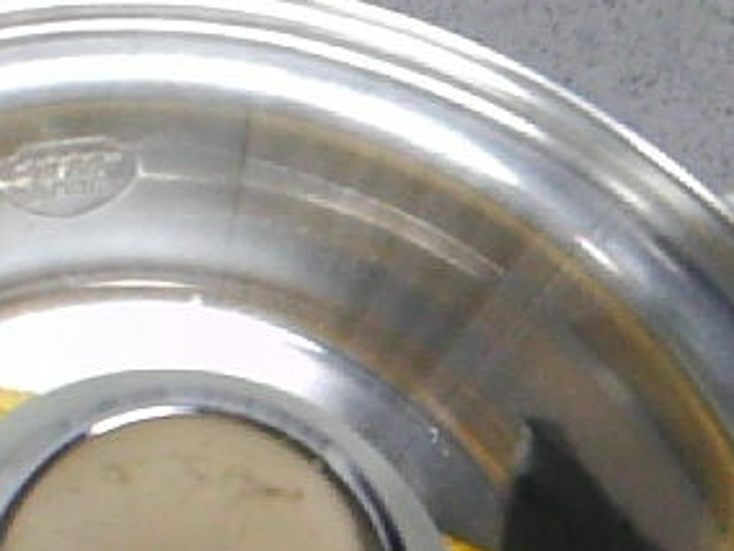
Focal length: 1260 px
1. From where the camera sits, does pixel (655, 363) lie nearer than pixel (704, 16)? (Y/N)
Y
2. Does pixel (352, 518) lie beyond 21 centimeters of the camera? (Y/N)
N
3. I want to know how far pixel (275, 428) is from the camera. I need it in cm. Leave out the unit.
13.1
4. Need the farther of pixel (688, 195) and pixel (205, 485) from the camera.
pixel (688, 195)
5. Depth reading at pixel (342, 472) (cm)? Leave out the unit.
13.0
